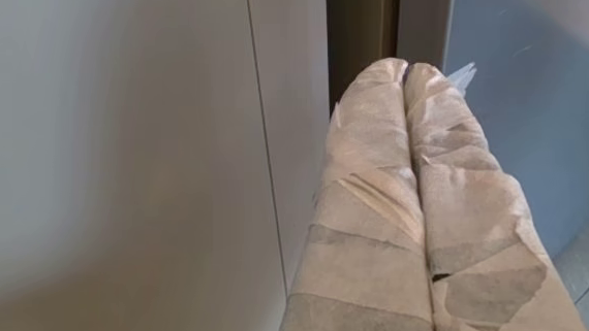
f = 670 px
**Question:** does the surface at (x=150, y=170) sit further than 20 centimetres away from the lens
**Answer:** Yes

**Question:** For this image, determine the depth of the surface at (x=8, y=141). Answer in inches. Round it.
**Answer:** About 15 inches

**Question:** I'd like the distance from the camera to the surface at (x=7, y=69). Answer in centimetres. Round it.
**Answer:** About 35 centimetres

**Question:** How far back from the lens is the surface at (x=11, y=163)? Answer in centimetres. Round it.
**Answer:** About 39 centimetres

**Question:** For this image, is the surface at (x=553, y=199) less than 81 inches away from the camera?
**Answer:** Yes

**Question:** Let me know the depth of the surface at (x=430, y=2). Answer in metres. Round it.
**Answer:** About 0.45 metres

